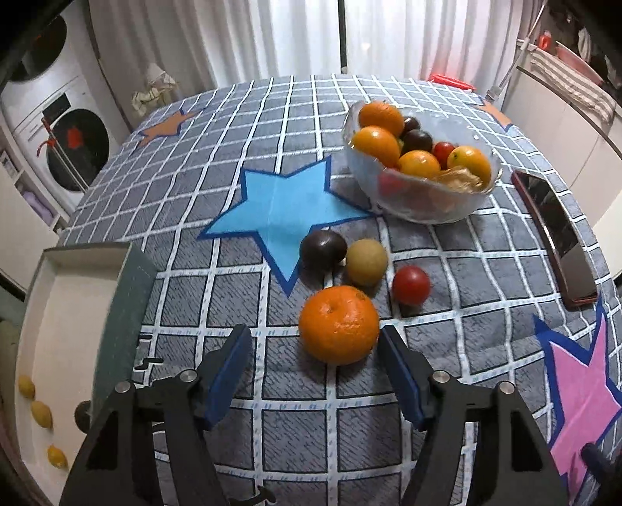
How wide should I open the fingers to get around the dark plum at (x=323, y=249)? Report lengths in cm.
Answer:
Something like 2.7 centimetres.
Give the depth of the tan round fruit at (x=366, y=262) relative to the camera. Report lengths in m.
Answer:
The tan round fruit at (x=366, y=262) sits about 0.128 metres away.
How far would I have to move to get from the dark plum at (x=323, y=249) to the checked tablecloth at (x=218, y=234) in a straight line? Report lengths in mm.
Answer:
Around 86 millimetres, point to point.
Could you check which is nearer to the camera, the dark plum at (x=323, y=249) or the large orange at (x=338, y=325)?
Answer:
The large orange is closest.
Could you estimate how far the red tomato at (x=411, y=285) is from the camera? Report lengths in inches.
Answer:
Approximately 4.8 inches.
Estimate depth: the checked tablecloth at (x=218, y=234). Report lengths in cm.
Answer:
Somewhere near 16.9 centimetres.
